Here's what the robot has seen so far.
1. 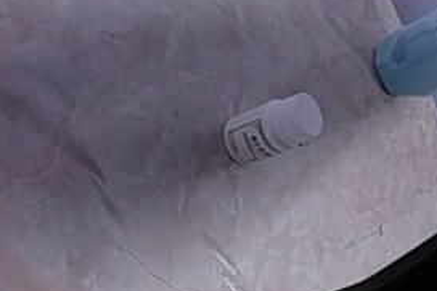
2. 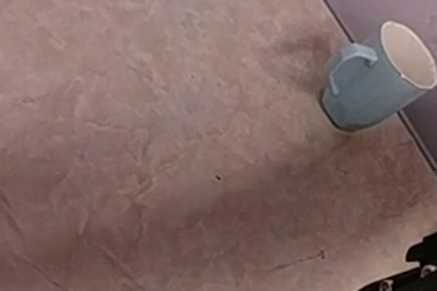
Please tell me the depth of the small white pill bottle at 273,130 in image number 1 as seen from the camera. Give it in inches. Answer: 13.8 in
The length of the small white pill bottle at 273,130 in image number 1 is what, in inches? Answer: 2.6 in
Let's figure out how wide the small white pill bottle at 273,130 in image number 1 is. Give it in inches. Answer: 1.3 in
